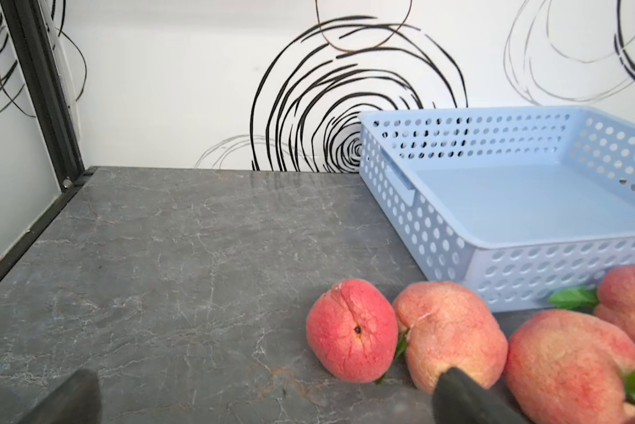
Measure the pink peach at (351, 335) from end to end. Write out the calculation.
True size ≈ 6.0 cm
Endpoints: (320, 360), (391, 305)
Apparent size = √((391 − 320)² + (360 − 305)²) = 90 px
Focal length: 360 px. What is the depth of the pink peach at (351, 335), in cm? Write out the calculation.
Depth = focal length × true size ÷ apparent size = 360 × 6.0 ÷ 90 = 24.0 cm
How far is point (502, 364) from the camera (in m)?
0.225
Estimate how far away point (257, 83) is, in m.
0.502
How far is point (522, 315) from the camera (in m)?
0.304
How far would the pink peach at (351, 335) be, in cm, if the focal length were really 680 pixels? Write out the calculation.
Depth = focal length × true size ÷ apparent size = 680 × 6.0 ÷ 90 = 45.3 cm
